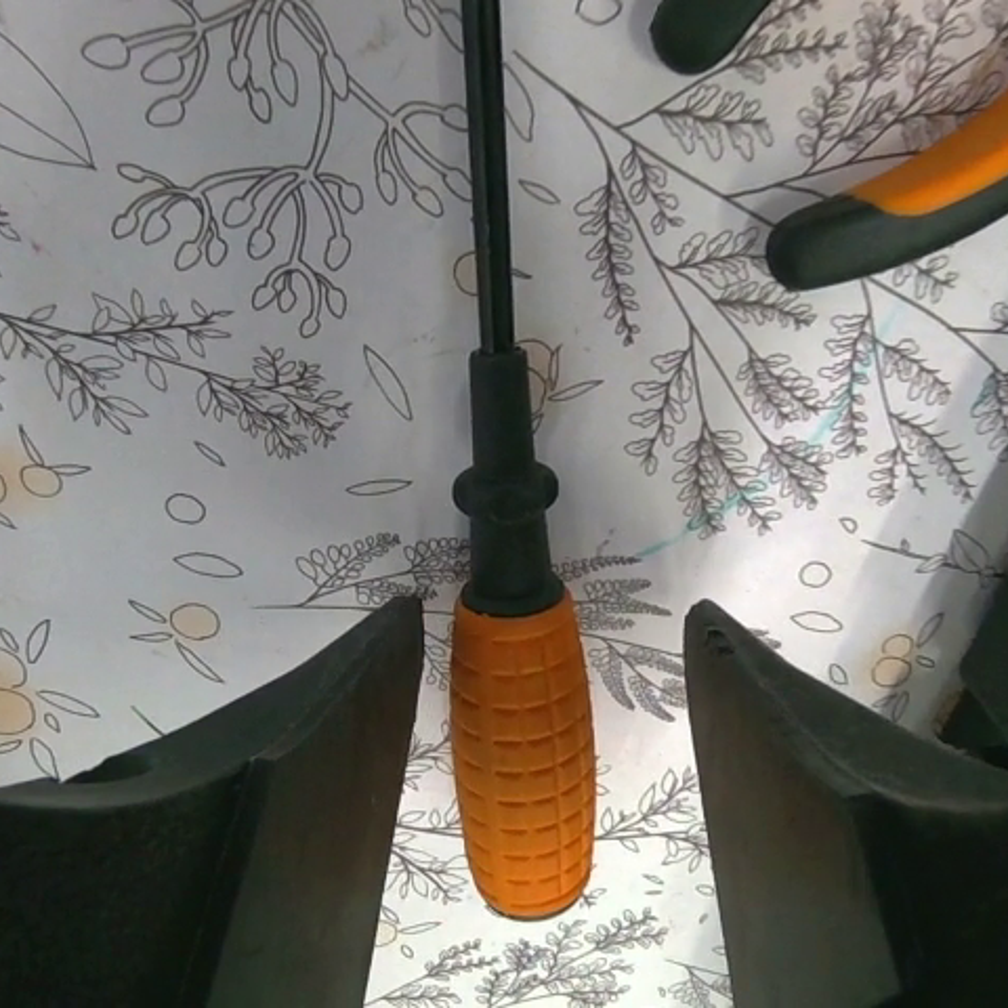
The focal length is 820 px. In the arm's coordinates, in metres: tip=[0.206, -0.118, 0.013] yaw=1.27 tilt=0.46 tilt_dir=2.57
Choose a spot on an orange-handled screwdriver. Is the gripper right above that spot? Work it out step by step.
Orange-handled screwdriver: pixel (526, 771)
Going straight down, the gripper lands at: (548, 616)
Gap right in the picture ≈ -0.006 m
Gap up in the picture ≈ -0.019 m
Picture right, in the arm's axes = (cos(yaw), sin(yaw)) = (cos(1.27), sin(1.27)) = (0.296, 0.955)
Picture up, in the arm's axes = (-sin(yaw), cos(yaw)) = (-0.955, 0.296)
Move = gap right * picture right + gap up * picture up = -0.006 * (0.296, 0.955) + (-0.019) * (-0.955, 0.296) = (0.016, -0.011) m
New position = tip + move = (0.206, -0.118) + (0.016, -0.011) = (0.222, -0.129) m
Length of the move = sqrt(0.016^2 + (-0.011)^2) = 0.019 m
Lined up (within 0.02 m)? 0.019 < 0.02, so yes
